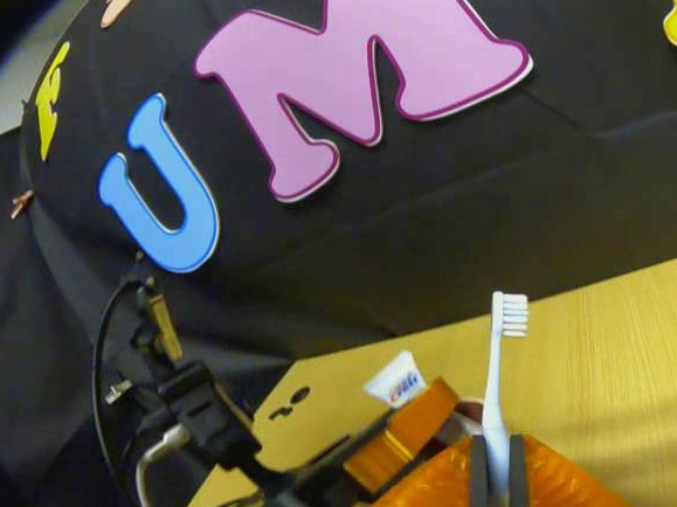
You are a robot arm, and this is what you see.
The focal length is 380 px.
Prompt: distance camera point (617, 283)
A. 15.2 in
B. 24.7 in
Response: A.

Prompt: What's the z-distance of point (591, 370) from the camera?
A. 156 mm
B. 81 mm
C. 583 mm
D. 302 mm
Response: D.

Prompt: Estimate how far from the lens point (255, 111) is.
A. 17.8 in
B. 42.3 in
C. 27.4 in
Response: A.

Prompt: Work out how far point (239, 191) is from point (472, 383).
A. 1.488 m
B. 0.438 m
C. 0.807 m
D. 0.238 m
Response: B.

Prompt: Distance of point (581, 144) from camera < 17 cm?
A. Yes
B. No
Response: B.

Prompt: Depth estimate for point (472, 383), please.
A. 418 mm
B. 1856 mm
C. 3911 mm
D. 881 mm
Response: A.

